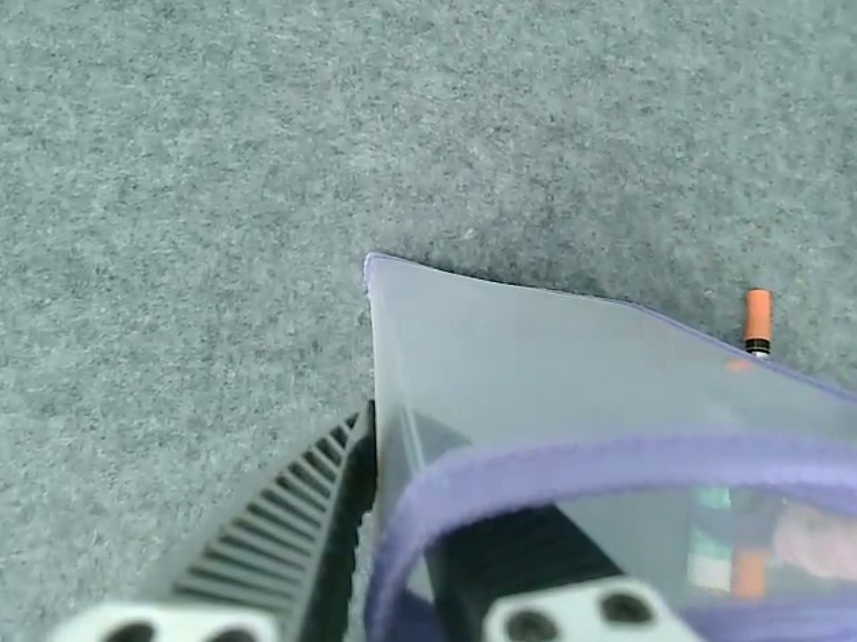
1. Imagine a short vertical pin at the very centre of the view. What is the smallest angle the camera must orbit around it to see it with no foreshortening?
77 degrees
